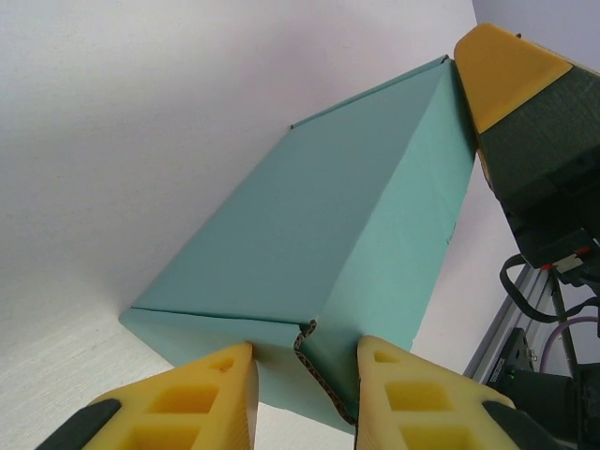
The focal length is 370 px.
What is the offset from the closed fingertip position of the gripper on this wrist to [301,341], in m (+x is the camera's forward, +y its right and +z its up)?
(-0.012, -0.001, 0.009)

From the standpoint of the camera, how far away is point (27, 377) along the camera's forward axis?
122 mm

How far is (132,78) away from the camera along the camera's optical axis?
158 mm

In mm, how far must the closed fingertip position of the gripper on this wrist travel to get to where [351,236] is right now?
35

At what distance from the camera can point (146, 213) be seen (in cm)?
15.6

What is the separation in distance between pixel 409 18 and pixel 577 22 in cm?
31.3

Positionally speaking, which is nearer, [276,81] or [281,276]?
[281,276]

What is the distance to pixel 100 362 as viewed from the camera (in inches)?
5.41

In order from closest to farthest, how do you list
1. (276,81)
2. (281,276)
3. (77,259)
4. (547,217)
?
(281,276)
(77,259)
(547,217)
(276,81)

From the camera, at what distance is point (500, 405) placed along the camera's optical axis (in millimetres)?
61

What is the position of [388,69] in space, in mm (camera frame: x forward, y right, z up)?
(313, 79, 133)

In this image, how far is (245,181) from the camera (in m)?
0.191

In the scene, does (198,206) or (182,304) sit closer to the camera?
(182,304)

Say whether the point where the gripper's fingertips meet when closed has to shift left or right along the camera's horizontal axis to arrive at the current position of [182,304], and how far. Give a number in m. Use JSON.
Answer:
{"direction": "left", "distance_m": 0.040}

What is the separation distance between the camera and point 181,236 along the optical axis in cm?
16.6

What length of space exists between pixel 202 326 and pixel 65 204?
7.5cm

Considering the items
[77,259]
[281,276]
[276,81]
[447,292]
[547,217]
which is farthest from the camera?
[447,292]

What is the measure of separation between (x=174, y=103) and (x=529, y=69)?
15.0 centimetres

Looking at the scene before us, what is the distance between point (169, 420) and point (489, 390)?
0.184 feet

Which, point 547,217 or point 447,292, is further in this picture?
point 447,292

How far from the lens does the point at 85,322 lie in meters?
0.136

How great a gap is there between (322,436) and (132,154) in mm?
185

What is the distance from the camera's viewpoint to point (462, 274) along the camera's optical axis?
373mm

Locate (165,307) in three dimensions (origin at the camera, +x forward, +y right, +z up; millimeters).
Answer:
(128, -46, -29)

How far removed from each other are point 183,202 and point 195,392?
111 mm

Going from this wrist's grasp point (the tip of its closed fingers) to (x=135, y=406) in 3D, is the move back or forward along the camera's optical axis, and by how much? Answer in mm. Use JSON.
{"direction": "back", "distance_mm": 31}

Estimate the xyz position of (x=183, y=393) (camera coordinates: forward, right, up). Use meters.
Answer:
(0.072, -0.022, -0.033)
